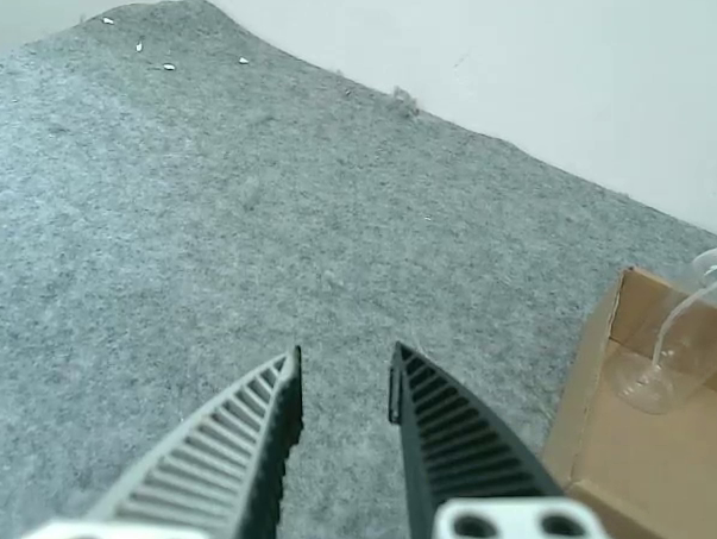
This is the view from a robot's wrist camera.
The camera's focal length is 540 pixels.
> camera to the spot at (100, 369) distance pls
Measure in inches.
10.2 in
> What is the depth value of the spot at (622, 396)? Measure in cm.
32.3 cm
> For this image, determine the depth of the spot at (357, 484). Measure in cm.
24.0 cm
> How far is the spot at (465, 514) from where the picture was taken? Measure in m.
0.075 m
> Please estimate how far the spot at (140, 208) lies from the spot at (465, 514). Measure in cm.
31.1 cm
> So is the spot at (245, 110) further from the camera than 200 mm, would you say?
yes
